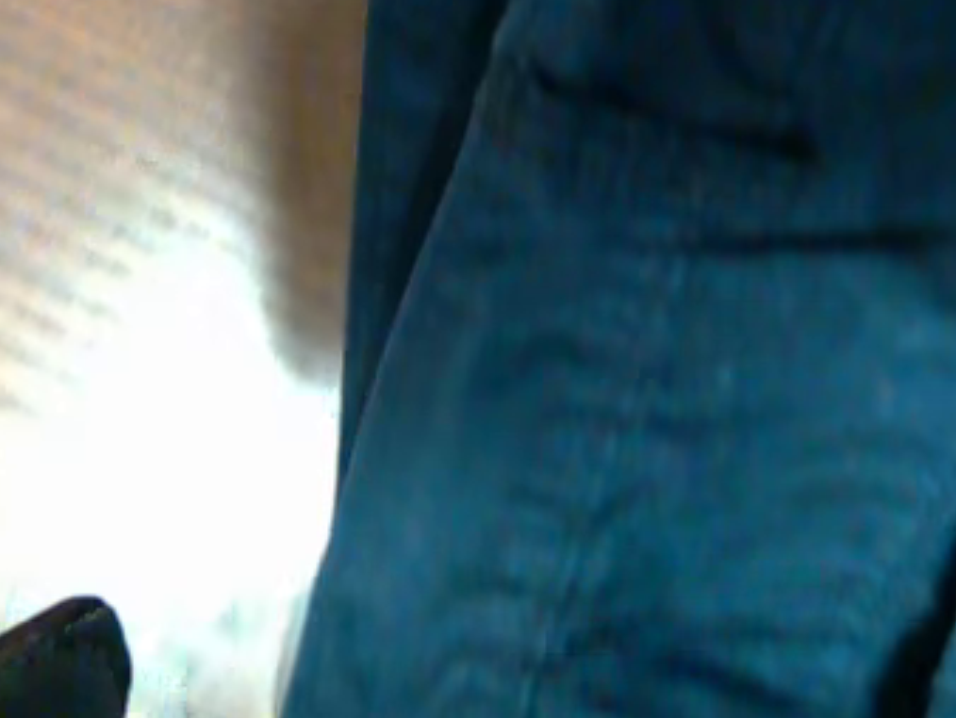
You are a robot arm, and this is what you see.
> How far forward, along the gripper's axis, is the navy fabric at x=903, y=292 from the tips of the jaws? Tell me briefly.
That'd be 3.3 inches.
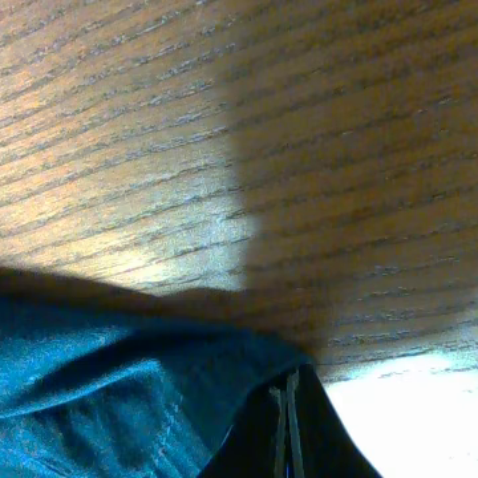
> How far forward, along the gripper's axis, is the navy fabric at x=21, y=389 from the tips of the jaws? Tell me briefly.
That'd be 0.5 inches.
